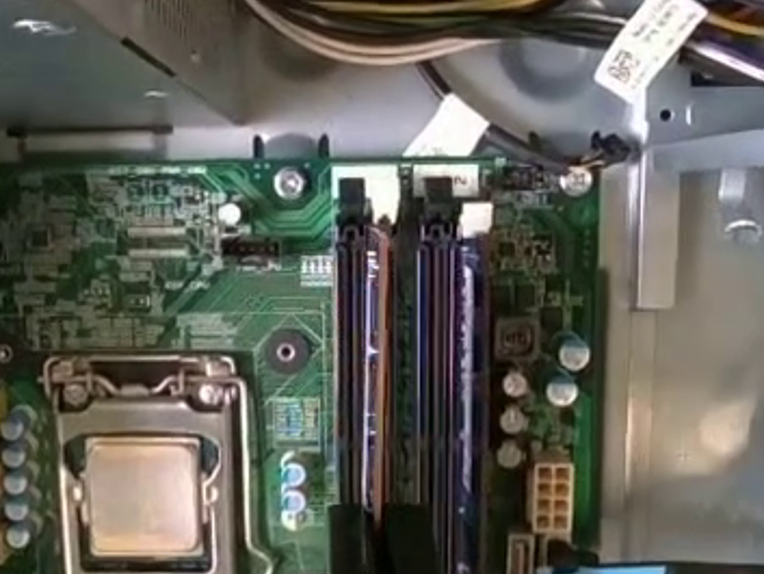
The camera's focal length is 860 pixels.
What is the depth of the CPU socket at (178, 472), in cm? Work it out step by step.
True size ~ 4.9 cm
Edges: (61, 485), (246, 466)
Size in pixels = sqrt((246 - 61)**2 + (485 - 466)**2) = 186 px
Distance from the camera = focal length * true size / size in pixels = 860 * 4.9 / 186 = 22.7 cm
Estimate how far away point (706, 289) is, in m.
0.234
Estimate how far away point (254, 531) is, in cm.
22.8
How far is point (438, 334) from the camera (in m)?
0.205
